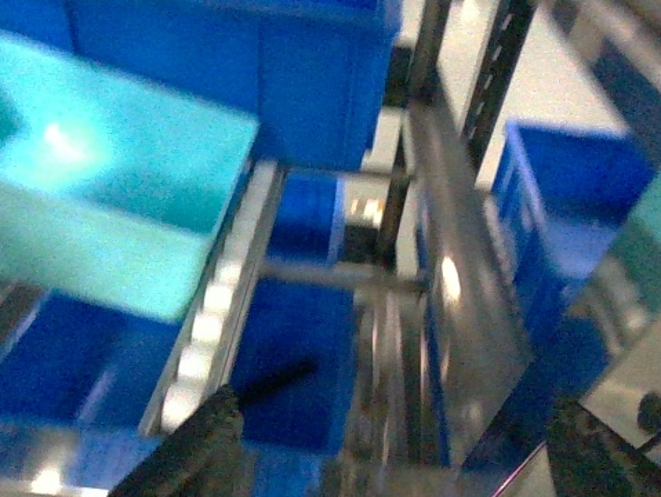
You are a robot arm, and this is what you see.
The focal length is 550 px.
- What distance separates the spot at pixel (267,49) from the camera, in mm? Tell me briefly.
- The distance between the lens and the spot at pixel (267,49) is 564 mm.
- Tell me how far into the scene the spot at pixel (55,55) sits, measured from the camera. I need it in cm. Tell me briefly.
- From the viewpoint of this photo, the spot at pixel (55,55) is 56.7 cm away.
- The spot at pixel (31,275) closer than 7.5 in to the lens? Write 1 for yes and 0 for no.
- 0
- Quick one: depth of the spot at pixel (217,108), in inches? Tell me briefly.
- The spot at pixel (217,108) has a depth from the camera of 22.9 in.
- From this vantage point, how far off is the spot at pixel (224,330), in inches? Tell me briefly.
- The spot at pixel (224,330) sits 16.3 in from the camera.
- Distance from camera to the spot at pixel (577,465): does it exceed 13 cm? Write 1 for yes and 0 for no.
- 0
